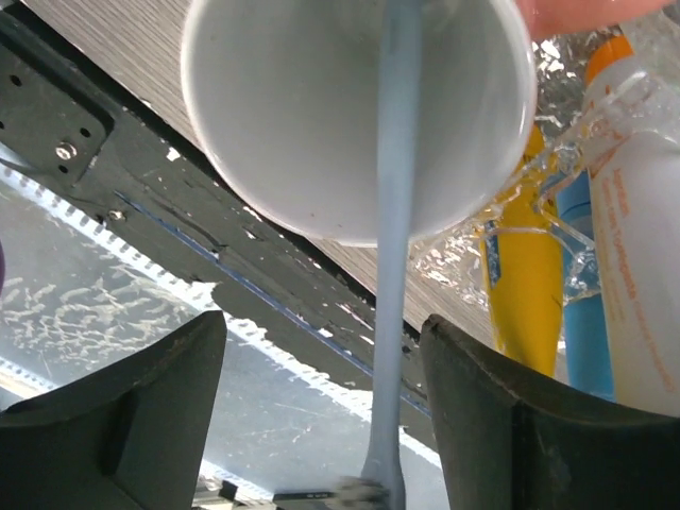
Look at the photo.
### The white cup at column 308, row 128 closer than the crinkly tray at column 563, row 64? Write 1 for yes and 0 for no.
1

### Can you tell if the point at column 207, row 106 is closer to the camera than the point at column 33, row 111? Write 1 for yes and 0 for no.
1

### farther from camera: the point at column 207, row 269 or the point at column 468, row 189?
The point at column 207, row 269.

### Work out whether the point at column 244, row 481 or the point at column 256, row 247 is the more distant one.
The point at column 244, row 481.

### How far does the point at column 447, row 325 lie from the point of view of this shot?
122 mm.

